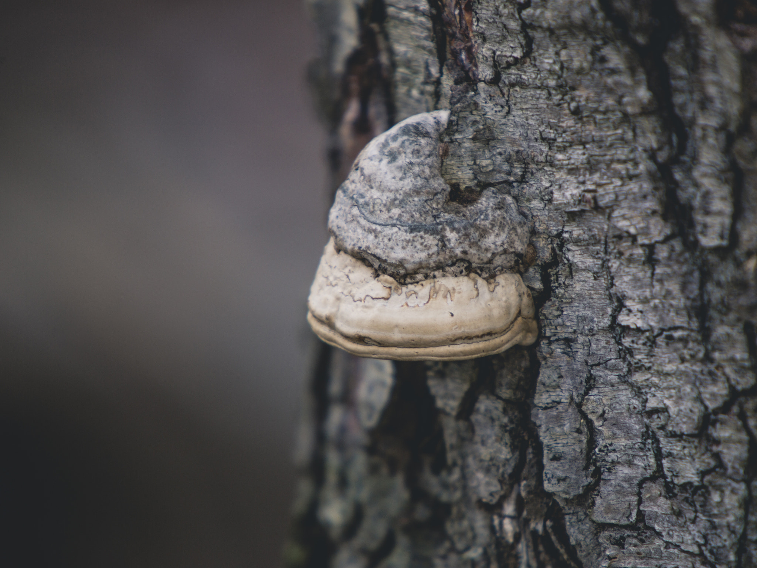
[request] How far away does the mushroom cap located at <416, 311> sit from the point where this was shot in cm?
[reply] about 23.4 centimetres
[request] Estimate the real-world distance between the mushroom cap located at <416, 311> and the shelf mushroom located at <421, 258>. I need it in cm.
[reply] about 2.5 centimetres
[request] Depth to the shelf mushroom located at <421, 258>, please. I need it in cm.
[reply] about 24.0 centimetres
